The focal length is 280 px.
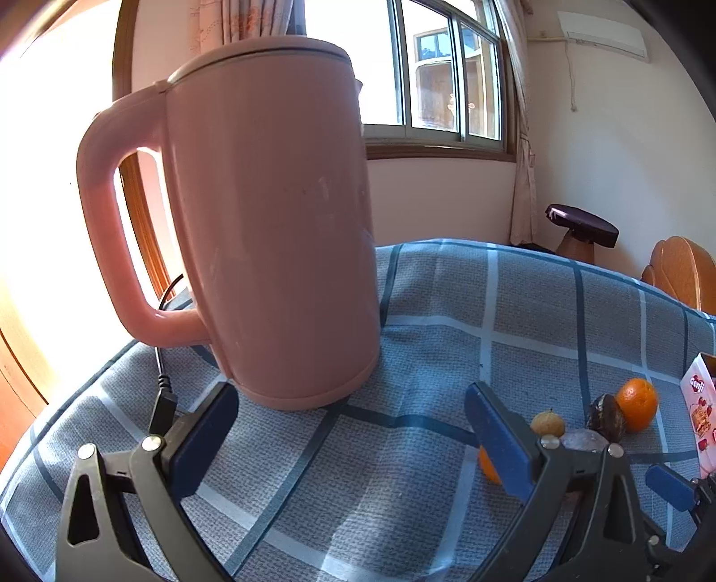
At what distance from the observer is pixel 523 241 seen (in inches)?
77.96

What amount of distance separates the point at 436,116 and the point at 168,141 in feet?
5.21

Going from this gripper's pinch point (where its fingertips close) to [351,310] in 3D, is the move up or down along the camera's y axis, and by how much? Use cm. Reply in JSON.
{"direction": "up", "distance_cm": 3.2}

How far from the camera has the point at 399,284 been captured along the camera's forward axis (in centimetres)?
27.1

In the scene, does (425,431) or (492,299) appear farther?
(492,299)

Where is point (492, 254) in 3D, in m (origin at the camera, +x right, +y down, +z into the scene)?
(0.147, -0.053, 0.251)

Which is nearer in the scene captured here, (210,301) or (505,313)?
(210,301)

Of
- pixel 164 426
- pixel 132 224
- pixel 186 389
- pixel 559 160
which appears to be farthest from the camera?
pixel 559 160

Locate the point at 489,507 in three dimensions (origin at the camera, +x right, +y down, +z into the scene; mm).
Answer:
(80, 116, 111)

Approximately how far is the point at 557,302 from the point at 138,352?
0.40m

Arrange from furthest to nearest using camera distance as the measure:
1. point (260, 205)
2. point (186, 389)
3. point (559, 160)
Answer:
1. point (559, 160)
2. point (186, 389)
3. point (260, 205)

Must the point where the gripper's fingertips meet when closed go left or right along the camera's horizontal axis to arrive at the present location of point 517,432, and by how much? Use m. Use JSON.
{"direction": "right", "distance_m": 0.055}

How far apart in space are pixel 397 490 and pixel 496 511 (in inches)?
2.50

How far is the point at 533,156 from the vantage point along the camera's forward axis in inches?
62.27

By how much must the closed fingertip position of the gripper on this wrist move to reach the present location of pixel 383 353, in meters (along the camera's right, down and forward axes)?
(0.029, 0.006, 0.103)

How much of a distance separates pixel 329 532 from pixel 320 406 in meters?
0.09

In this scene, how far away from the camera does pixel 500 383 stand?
186mm

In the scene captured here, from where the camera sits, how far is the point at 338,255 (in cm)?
15.4

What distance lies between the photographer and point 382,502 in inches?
4.71

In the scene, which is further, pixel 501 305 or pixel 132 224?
pixel 132 224

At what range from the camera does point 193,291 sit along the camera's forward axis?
15.1 cm

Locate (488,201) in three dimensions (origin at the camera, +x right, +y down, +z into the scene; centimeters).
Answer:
(96.5, -72.9, 163.7)

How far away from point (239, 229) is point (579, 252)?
2.09 meters

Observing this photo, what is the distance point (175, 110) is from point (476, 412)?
19.6cm

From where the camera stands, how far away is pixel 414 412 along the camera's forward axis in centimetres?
17.2

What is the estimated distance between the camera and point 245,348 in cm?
16.3

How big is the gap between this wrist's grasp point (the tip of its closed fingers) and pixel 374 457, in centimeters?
6.5
